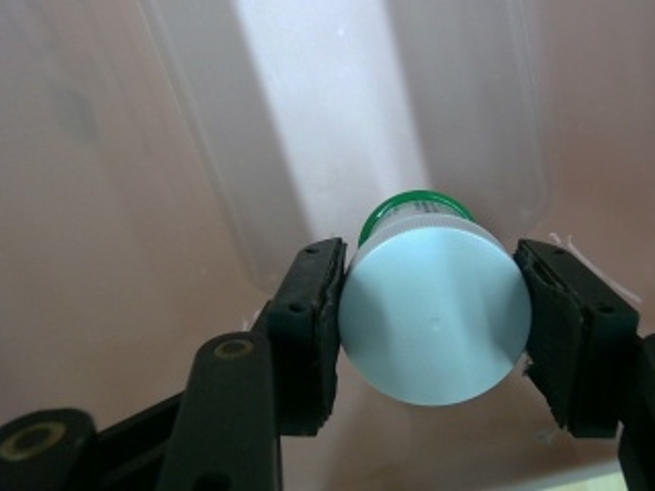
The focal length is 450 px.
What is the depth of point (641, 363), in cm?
6.5
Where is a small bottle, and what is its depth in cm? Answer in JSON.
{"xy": [432, 320], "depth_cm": 8.3}
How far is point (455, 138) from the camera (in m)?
0.187
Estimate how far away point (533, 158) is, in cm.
19.1
